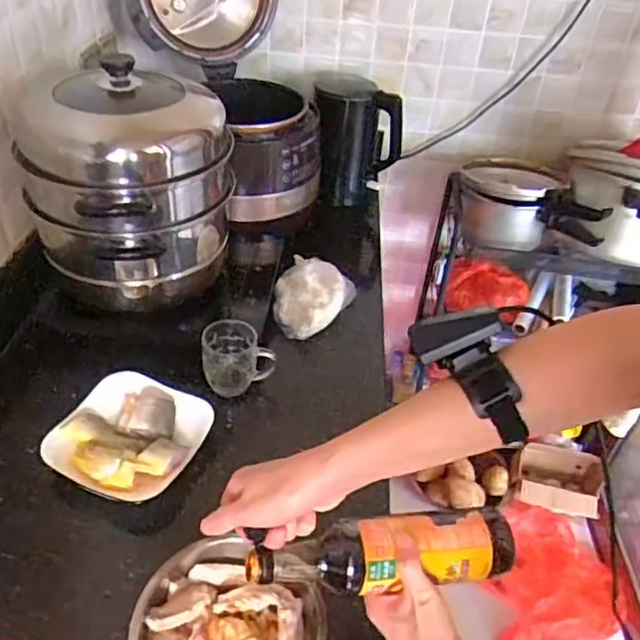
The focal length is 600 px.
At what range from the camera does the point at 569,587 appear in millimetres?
1506

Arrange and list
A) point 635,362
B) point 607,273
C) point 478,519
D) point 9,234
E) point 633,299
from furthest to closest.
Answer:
1. point 633,299
2. point 607,273
3. point 9,234
4. point 478,519
5. point 635,362

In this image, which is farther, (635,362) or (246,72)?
(246,72)

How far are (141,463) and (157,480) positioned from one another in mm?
28

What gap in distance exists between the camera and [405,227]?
1.566m

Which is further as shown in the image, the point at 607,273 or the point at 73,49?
the point at 607,273

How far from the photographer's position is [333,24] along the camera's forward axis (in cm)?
128.1

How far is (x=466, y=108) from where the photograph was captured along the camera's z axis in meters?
1.353

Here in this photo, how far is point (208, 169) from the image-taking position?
0.784 meters

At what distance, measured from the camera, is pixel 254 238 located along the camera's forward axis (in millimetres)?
1102

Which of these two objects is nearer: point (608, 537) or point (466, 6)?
point (466, 6)

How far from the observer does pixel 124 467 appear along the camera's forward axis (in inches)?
28.28

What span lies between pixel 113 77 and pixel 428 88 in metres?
0.772

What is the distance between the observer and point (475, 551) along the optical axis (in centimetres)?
54.7

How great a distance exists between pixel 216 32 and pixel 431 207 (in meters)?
0.665

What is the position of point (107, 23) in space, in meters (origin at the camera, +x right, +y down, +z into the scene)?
(-0.428, -0.599, 1.172)

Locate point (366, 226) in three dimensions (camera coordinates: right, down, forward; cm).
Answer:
(10.8, -21.7, 137.4)

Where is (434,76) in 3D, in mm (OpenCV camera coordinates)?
(254, -541, 1301)

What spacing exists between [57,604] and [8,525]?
12.2cm

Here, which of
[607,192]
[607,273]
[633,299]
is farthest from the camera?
[633,299]

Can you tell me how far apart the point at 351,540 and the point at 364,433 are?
0.421 ft

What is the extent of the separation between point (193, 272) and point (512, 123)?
34.58 inches

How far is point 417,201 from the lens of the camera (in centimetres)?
151.5
